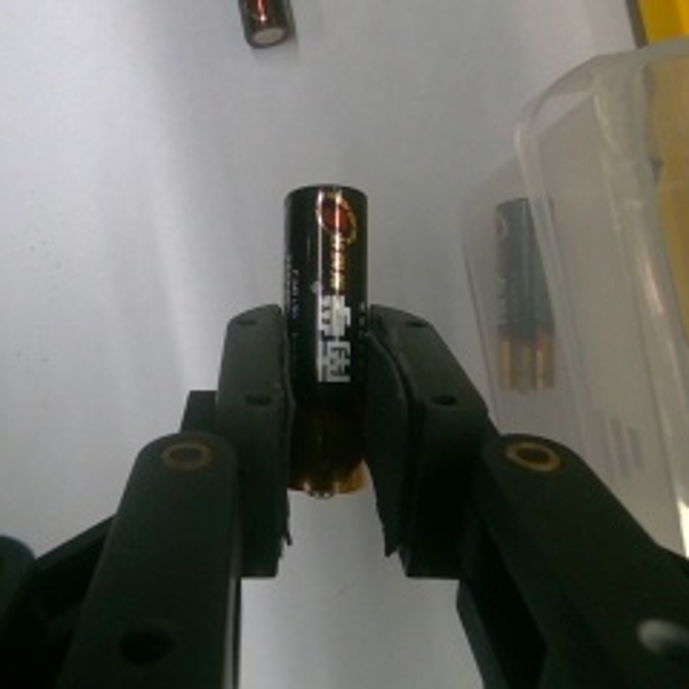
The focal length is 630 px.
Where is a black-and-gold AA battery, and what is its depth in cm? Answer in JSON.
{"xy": [322, 208], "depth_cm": 9.4}
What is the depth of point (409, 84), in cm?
19.5
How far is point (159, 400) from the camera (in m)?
0.19
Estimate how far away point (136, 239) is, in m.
0.19
